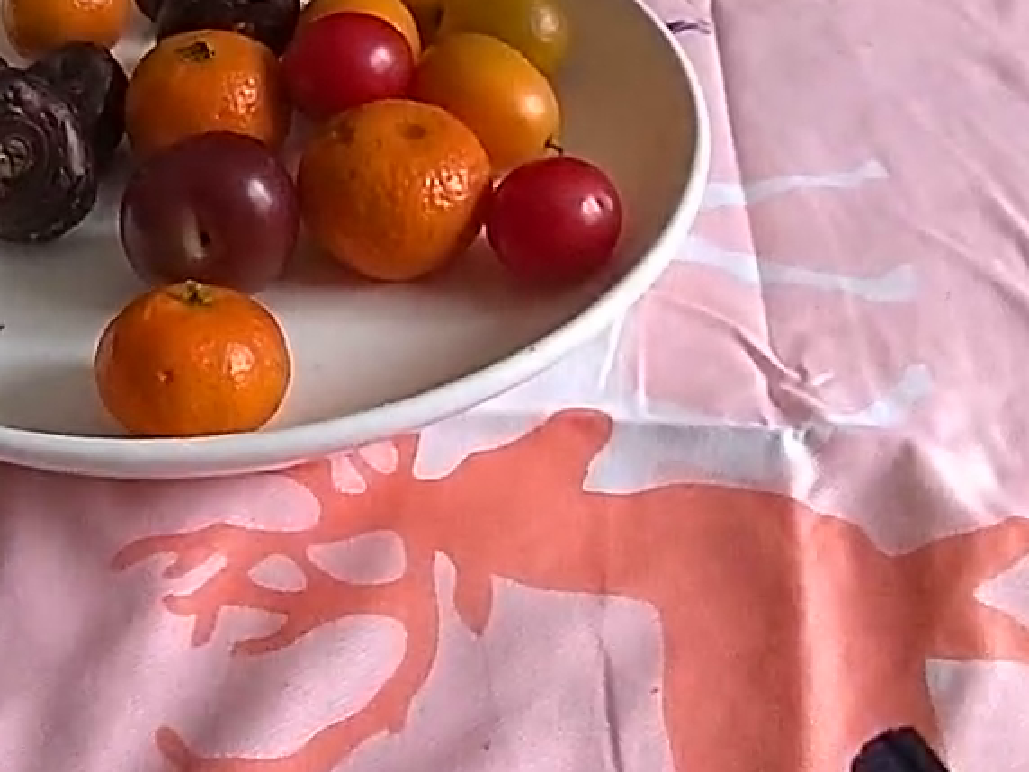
the red tomato near [554, 216] distance from viewpoint	241mm
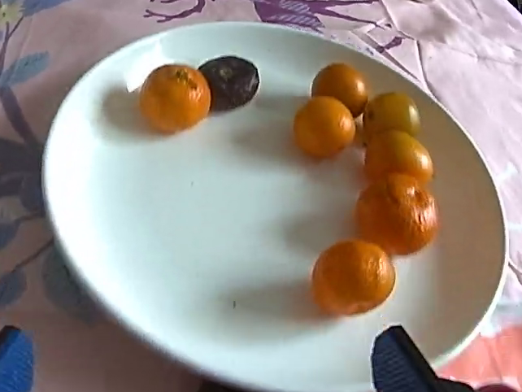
the white oval plate distance from viewpoint	252mm
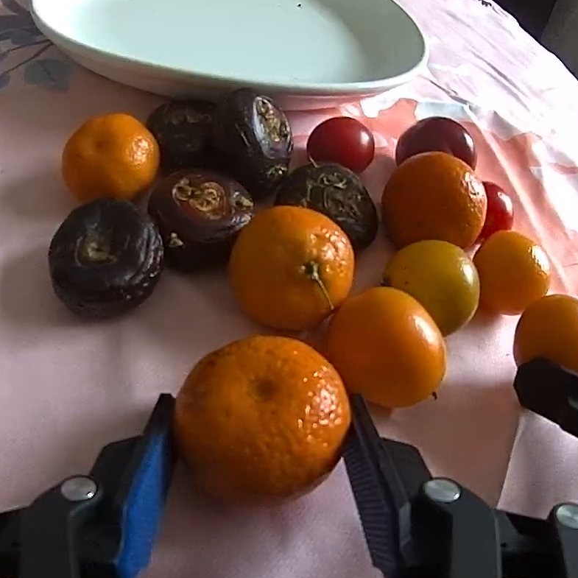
the red fruit near [444, 135] distance from viewpoint	189mm
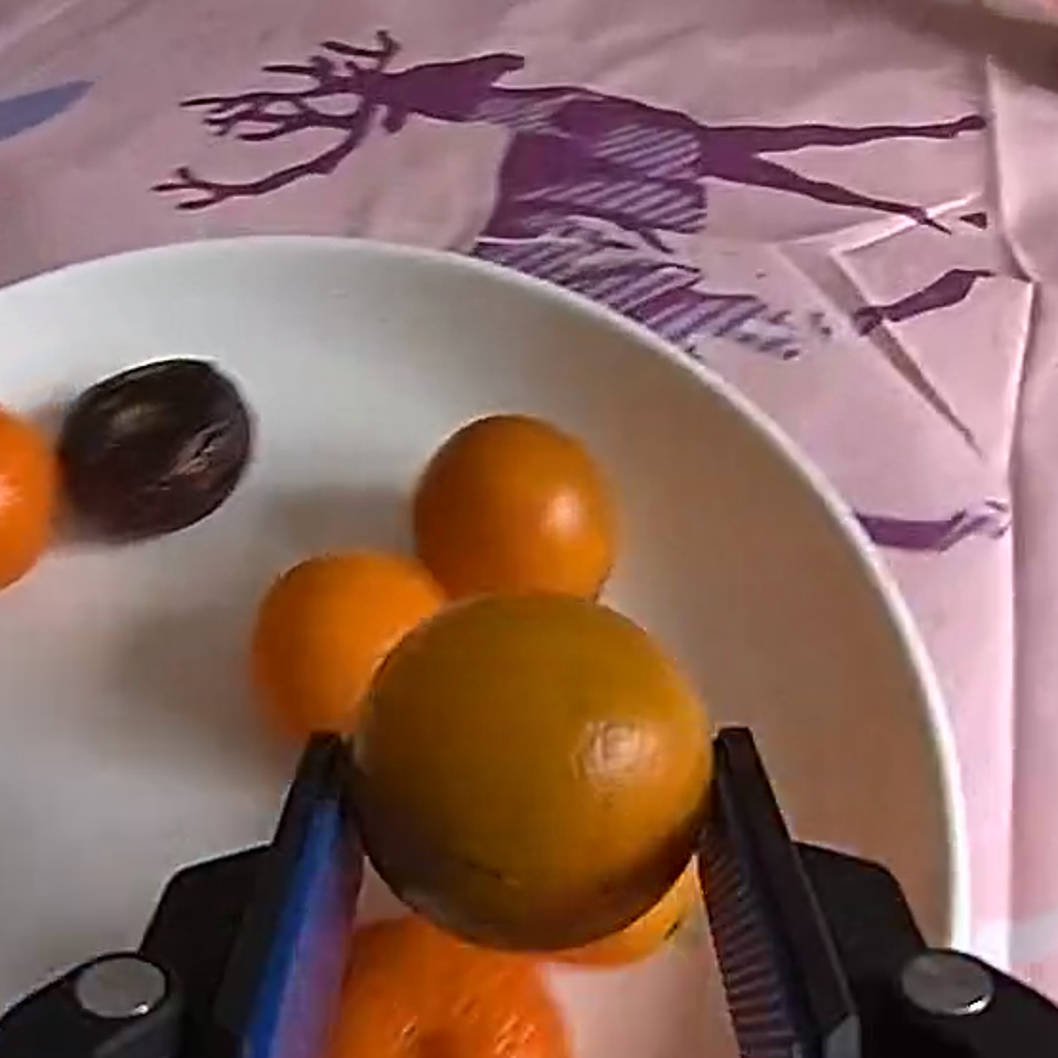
the big orange near [529, 742] distance from viewpoint	104mm
